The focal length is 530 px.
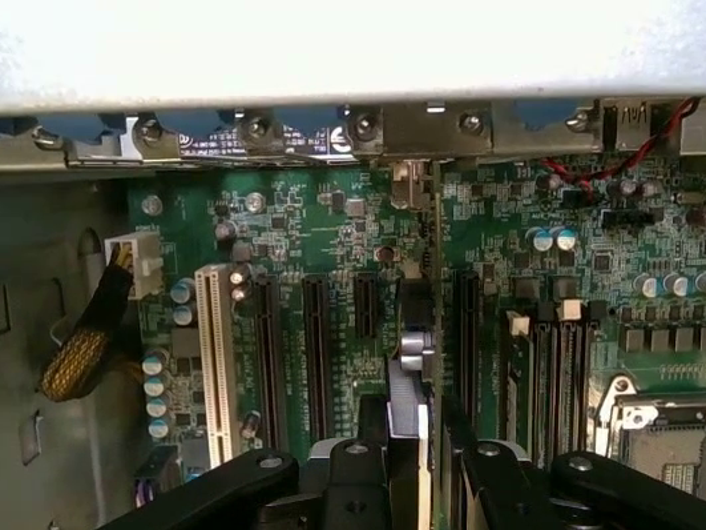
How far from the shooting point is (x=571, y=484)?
0.096 meters

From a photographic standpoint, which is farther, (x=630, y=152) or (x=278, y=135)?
(x=630, y=152)

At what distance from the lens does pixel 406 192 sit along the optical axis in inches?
7.85

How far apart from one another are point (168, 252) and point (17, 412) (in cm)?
7.9

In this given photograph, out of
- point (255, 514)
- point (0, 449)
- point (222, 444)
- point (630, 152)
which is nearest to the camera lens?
point (255, 514)

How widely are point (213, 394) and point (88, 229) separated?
3.15 inches

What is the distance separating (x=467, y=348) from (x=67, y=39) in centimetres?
18.7

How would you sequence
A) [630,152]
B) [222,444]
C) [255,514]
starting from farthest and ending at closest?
1. [222,444]
2. [630,152]
3. [255,514]

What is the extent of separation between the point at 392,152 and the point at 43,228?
5.09 inches

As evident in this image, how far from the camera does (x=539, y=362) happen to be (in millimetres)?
215

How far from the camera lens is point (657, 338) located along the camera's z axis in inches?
8.20

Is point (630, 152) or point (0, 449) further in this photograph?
point (630, 152)

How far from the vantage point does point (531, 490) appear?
0.288 ft

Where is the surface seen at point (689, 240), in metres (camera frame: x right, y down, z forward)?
(0.139, -0.010, 0.209)

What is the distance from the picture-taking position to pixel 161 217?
214 mm

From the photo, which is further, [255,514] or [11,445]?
[11,445]

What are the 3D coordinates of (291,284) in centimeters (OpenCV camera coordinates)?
(-2.5, 0.8, 21.7)

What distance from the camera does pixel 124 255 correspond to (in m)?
0.190

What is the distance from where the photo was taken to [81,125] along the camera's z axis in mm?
90

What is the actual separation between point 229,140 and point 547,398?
0.580 feet

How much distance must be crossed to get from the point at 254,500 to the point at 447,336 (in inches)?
5.39

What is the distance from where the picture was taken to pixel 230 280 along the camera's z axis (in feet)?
0.688

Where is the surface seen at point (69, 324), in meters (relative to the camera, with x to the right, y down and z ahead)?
(-0.099, 0.021, 0.187)
